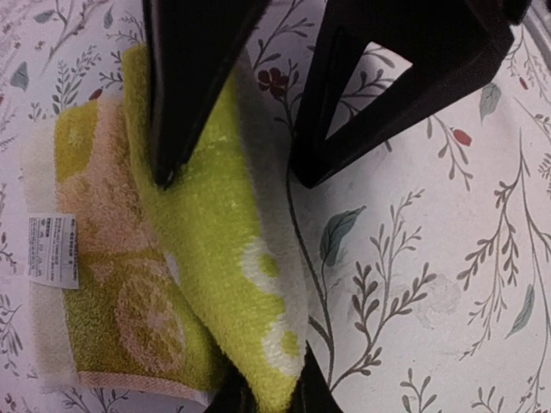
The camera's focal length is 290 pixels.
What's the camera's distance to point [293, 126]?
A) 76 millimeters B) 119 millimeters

B) 119 millimeters

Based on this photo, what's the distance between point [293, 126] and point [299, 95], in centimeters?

1.6 centimeters

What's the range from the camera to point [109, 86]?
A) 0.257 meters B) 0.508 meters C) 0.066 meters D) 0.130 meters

D) 0.130 meters

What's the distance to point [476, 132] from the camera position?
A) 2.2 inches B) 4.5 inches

B) 4.5 inches

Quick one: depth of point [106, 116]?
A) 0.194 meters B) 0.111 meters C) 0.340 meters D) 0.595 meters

B) 0.111 meters

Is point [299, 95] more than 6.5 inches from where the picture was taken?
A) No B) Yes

A) No

